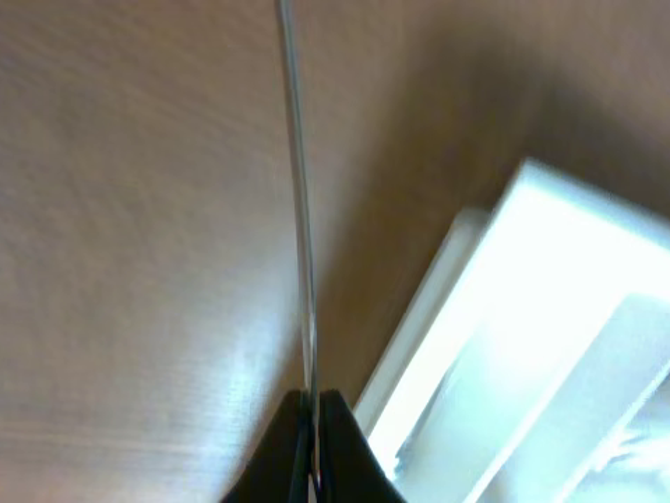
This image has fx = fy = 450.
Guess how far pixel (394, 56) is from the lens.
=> 17.7cm
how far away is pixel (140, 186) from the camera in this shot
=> 16.4cm
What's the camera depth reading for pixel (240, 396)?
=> 22.4cm
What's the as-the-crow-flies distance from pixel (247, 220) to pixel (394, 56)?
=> 8.7cm
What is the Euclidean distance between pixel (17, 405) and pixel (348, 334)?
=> 15.0cm
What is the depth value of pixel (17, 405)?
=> 18.5cm
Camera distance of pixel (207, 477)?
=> 24.1cm
